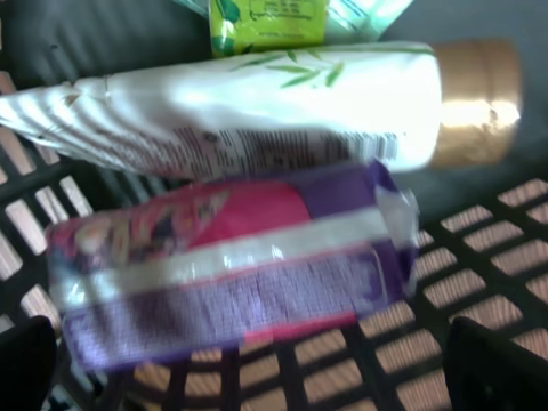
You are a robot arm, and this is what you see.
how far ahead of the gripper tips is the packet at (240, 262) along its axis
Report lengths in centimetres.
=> 2.4 cm
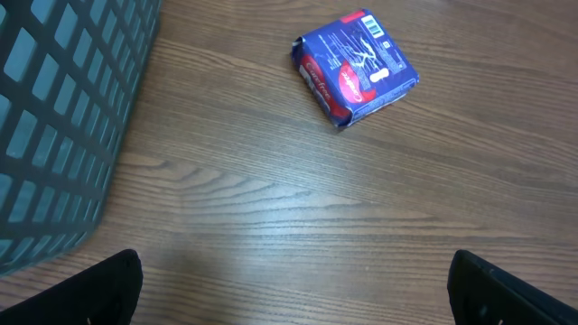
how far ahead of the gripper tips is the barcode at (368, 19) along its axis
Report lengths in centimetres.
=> 35.8 cm
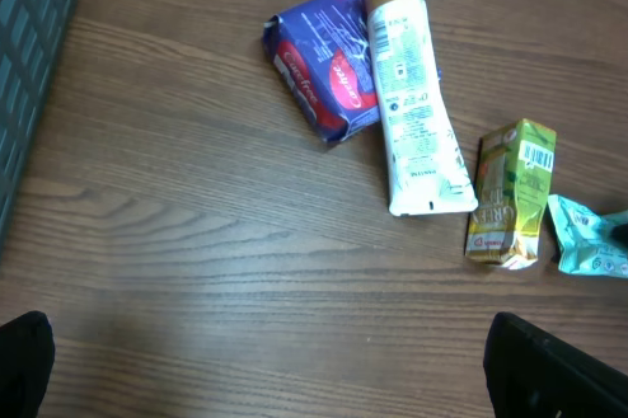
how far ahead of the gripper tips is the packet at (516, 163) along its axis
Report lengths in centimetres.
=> 27.7 cm
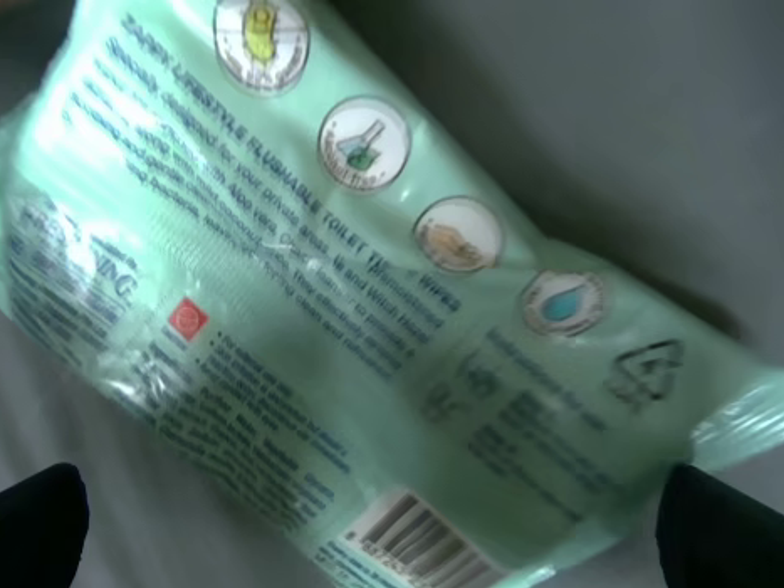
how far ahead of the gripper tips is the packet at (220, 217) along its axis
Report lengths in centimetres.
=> 0.8 cm
